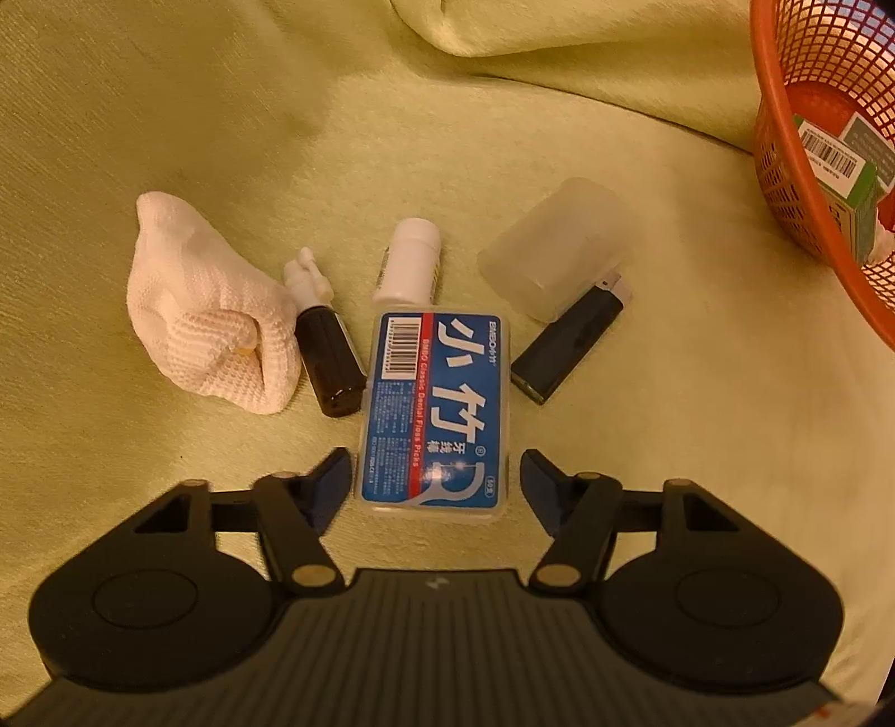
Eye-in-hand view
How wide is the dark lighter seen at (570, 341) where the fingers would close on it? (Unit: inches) 0.8 inches
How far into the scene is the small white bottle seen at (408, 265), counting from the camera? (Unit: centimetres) 14.3 centimetres
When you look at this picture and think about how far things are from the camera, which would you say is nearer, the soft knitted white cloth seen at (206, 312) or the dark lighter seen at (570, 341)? the soft knitted white cloth
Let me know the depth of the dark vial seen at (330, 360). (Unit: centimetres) 13.5 centimetres
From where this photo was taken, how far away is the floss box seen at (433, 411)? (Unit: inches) 4.4 inches
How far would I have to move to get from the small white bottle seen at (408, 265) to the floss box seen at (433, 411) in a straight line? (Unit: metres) 0.064 metres
